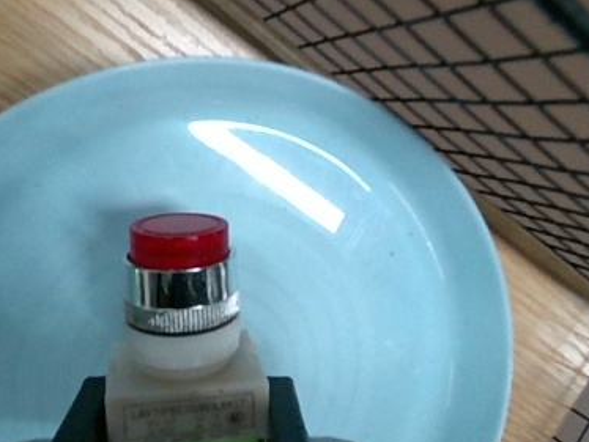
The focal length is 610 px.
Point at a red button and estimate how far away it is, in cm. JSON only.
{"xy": [166, 241], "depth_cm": 13.5}
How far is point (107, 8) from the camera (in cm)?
15.8
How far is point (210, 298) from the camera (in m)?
0.14
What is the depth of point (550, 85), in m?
0.11
